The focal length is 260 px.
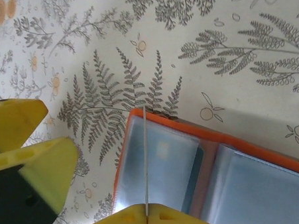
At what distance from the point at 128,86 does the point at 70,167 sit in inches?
3.26

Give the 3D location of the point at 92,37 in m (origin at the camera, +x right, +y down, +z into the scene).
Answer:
(-0.052, -0.067, 0.235)

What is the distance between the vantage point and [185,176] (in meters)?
0.157

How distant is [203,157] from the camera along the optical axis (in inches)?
5.98

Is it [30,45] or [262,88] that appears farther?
[30,45]

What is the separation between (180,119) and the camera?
174 mm

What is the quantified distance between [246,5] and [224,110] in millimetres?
60

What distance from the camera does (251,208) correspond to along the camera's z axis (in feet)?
0.436

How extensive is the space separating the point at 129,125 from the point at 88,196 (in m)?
0.097

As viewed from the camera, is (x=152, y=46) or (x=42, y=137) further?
(x=42, y=137)

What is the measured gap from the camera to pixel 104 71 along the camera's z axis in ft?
0.736

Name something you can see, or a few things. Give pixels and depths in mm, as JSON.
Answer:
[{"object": "open card holder", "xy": [274, 192], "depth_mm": 127}]

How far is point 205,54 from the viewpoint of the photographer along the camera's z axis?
16.2 cm

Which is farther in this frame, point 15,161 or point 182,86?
point 182,86

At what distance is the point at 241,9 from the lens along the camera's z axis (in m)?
0.147

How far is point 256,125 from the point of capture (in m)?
0.142

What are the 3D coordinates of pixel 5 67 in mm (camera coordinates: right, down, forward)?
(-208, -64, 368)

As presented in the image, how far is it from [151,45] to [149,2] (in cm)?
3.2
